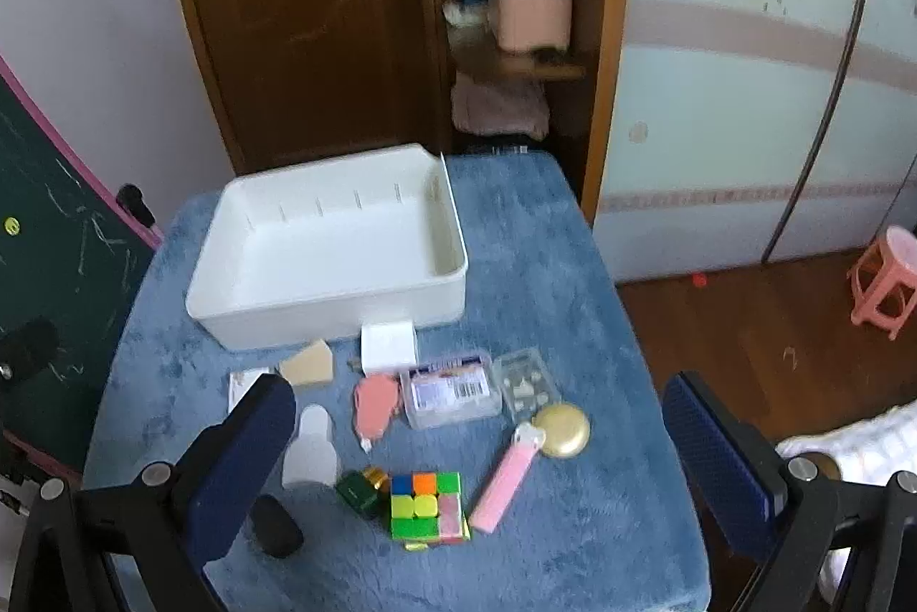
> I need the width of the white charger. Answer in a sentence.
I'd put it at 57 mm.
> Which has the larger depth value, the desk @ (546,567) or the gold disc? Answer in a sentence.
I think the gold disc.
> Tell which is farther away: the tan wedge or the small green box. Answer in a sentence.
The tan wedge is more distant.
> Which is the far one, the pink stick or the white tray? Answer in a sentence.
That would be the white tray.
